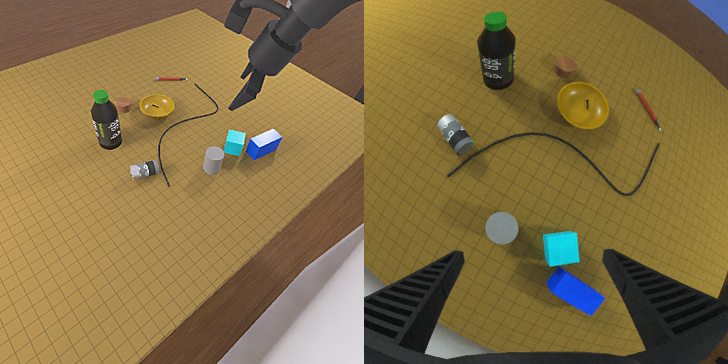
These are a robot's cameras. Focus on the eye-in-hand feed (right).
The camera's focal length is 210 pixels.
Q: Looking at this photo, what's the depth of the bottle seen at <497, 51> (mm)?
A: approximately 247 millimetres
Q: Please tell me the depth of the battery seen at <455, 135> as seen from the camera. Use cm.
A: approximately 28.7 centimetres
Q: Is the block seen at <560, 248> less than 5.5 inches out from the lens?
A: no
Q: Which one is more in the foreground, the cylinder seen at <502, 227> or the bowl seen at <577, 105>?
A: the cylinder
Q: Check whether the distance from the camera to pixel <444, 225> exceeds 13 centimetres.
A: yes
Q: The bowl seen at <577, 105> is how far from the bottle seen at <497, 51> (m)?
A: approximately 0.173 metres
